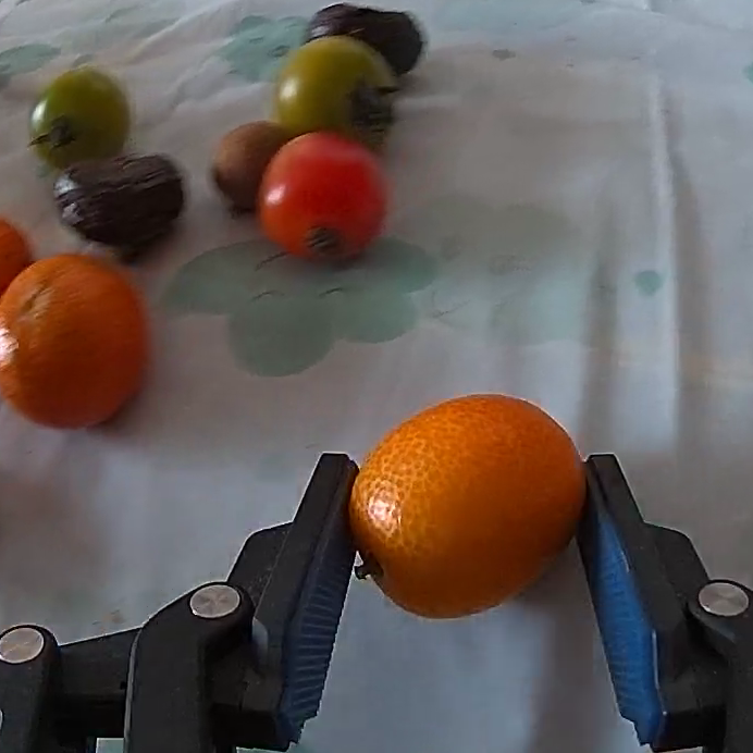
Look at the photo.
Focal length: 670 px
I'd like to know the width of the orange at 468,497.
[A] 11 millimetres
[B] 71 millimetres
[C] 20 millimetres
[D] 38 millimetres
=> [D]
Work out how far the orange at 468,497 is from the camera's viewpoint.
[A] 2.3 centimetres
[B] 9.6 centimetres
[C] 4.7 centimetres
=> [B]
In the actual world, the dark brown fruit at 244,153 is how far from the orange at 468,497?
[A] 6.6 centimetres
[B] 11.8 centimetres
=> [B]
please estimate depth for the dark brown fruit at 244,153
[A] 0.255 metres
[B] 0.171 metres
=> [B]
